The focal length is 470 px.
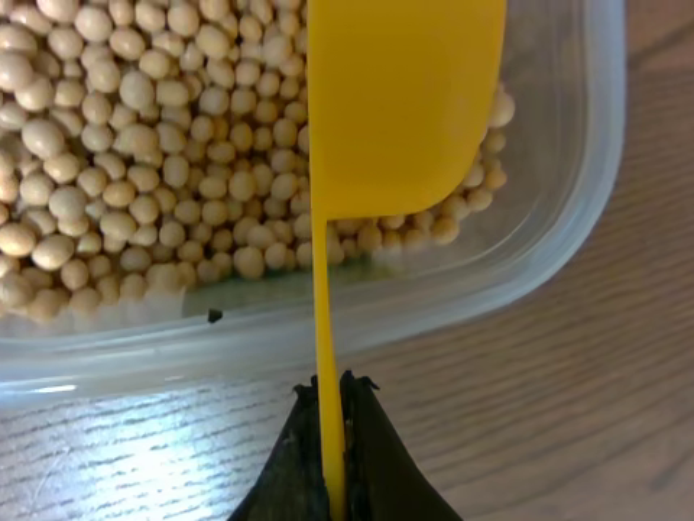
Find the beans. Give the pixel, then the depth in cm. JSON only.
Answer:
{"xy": [83, 145], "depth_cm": 9.3}

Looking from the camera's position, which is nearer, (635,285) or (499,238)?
(499,238)

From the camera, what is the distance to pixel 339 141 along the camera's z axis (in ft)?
0.30

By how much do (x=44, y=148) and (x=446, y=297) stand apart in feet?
0.28

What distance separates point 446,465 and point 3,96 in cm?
18.3

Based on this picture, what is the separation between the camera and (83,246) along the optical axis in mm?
95

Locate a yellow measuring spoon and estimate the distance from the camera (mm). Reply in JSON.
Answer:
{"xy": [399, 102], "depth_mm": 94}

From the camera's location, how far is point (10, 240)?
0.09m

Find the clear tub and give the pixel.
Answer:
(544, 275)

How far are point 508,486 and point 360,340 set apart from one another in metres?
0.14

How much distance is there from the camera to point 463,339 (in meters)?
0.18

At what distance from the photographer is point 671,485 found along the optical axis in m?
0.22

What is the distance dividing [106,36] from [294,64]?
0.04 m

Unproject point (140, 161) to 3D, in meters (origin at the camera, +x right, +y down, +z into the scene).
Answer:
(-0.044, -0.021, 0.097)

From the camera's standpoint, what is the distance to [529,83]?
11.1 centimetres

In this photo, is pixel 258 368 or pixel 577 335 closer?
pixel 258 368

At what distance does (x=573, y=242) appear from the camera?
0.10 meters

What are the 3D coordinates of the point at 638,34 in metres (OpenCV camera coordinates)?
(0.112, -0.088, 0.186)

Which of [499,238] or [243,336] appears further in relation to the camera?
[499,238]

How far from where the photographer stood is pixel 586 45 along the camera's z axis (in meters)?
0.10
